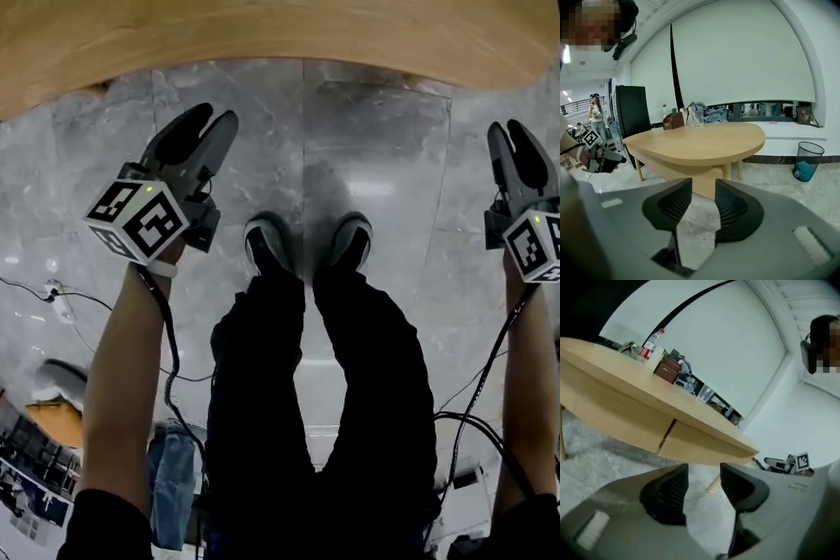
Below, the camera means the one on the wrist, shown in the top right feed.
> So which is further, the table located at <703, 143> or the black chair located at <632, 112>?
black chair
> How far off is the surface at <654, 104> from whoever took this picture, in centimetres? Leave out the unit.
140.6
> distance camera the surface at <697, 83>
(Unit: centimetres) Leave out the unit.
95.1
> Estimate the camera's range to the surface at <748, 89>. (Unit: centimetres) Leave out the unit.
67.2
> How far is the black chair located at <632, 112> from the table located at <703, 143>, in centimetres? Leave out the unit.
106.6
